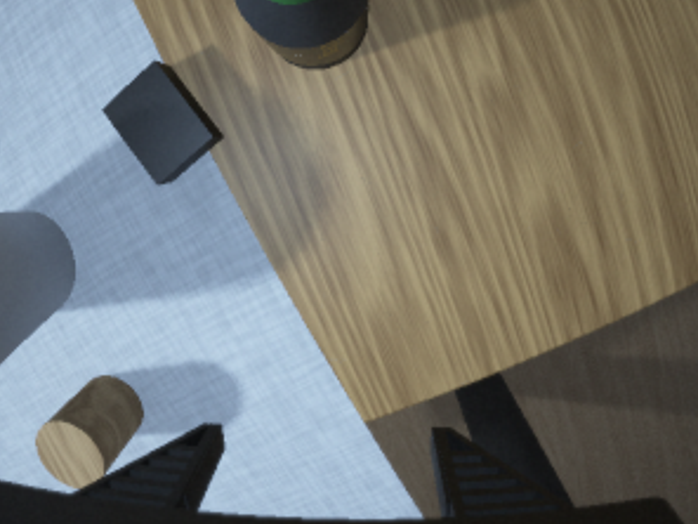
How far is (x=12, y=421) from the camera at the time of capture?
0.300 meters

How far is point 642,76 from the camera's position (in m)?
0.246

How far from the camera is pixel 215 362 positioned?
0.285m

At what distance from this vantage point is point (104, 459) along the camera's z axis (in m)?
0.239

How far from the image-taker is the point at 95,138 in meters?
0.261

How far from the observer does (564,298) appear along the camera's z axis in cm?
27.3

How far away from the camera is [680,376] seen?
103.2 centimetres
